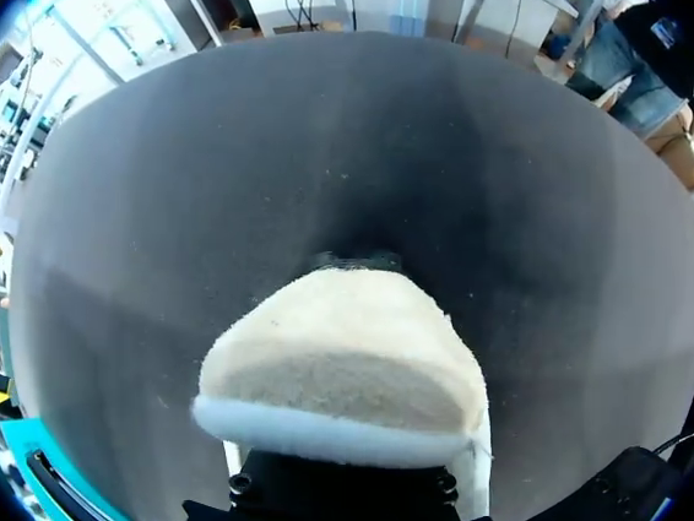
From the camera, how far is pixel (492, 336)?
(A) 132 millimeters
(B) 66 millimeters
(C) 94 millimeters
(D) 186 millimeters

(A) 132 millimeters

From where the camera is, is pixel (182, 272) the more distant one compared to pixel (323, 38)?
(A) Yes
(B) No

(B) No

how far apart pixel (492, 336) and pixel (531, 387)
(A) 29 millimeters
(B) 15 millimeters
(C) 53 millimeters

(C) 53 millimeters

How far away does pixel (531, 387) sit from the point where this was shot?
(A) 40 millimeters
(B) 215 millimeters
(C) 70 millimeters
(D) 123 millimeters

(D) 123 millimeters

